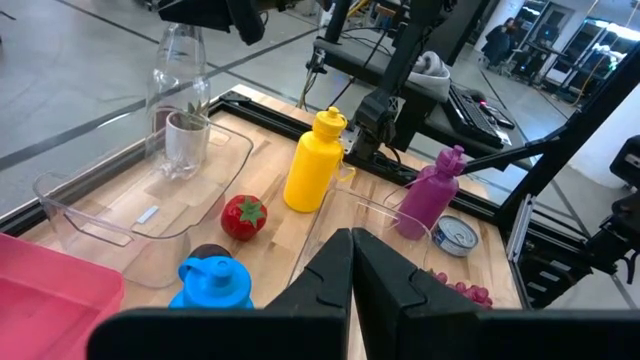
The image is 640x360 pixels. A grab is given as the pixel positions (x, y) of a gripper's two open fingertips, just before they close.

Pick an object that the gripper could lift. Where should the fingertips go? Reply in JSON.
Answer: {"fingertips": [[215, 220], [269, 215]]}

